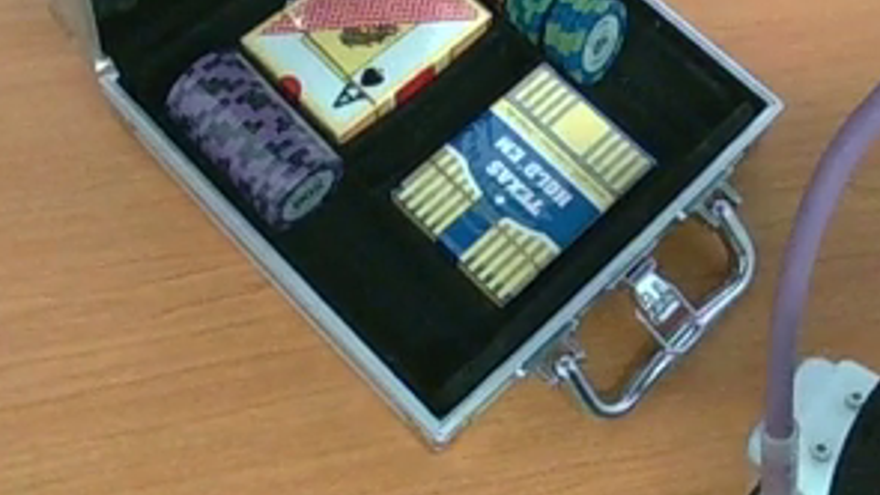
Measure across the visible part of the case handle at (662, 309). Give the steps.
Real size: about 3.9 cm
Edge pixels: (627, 273), (696, 343)
Size in pixels = sqrt((696 - 627)^2 + (343 - 273)^2) = 98 px
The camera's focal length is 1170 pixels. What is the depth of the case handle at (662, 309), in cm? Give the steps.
Distance from the camera = focal length * real size / size in pixels = 1170 * 3.9 / 98 = 46.6 cm
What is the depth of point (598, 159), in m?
0.49
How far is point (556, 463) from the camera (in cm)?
44.9
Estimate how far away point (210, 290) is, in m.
0.48
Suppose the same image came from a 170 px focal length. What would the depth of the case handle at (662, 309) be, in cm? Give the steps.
Distance from the camera = focal length * real size / size in pixels = 170 * 3.9 / 98 = 6.8 cm
